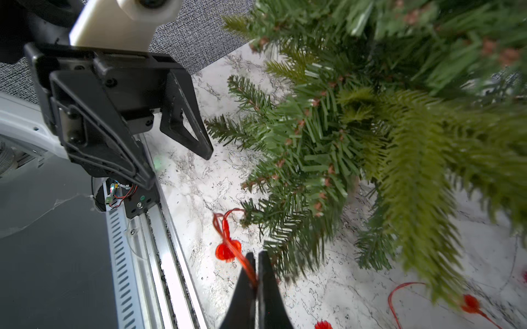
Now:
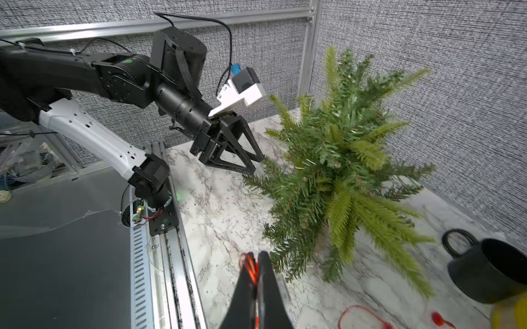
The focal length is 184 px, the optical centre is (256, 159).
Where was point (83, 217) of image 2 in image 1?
[54, 208]
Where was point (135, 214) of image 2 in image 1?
[109, 195]
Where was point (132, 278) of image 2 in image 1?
[114, 272]
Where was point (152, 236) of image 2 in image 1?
[130, 218]
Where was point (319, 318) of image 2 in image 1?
[352, 296]
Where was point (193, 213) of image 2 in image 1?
[176, 182]
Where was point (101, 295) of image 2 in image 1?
[83, 296]
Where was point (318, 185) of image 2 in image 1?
[344, 110]
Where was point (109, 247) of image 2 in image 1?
[85, 239]
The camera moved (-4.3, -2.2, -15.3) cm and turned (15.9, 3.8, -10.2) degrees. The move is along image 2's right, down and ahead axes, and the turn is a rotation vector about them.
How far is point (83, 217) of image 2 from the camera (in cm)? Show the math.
Same point in image 1: (54, 208)
Lens distortion: small
Without the rotation = (54, 208) rotated by (-15.9, -3.8, 10.2) degrees = (-9, 228)
Parallax in x = -9 − 83 = -92 px
Pixels from centre = -9 − 256 = -265 px
Depth = (focal length × move right − pixels from centre × move ahead) ÷ parallax = (184 × (-4.3) − (-265) × (-15.3)) ÷ (-92) = (-791.2 − 4054.5) ÷ (-92) = -4845.7 ÷ (-92) = 52.7 cm
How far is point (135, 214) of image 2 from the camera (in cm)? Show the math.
Same point in image 1: (109, 195)
Lens distortion: small
Without the rotation = (109, 195) rotated by (-15.9, -3.8, 10.2) degrees = (65, 223)
Parallax in x = 65 − 135 = -70 px
Pixels from centre = 65 − 256 = -191 px
Depth = (focal length × move right − pixels from centre × move ahead) ÷ parallax = (184 × (-4.3) − (-191) × (-15.3)) ÷ (-70) = (-791.2 − 2922.3) ÷ (-70) = -3713.5 ÷ (-70) = 53.0 cm
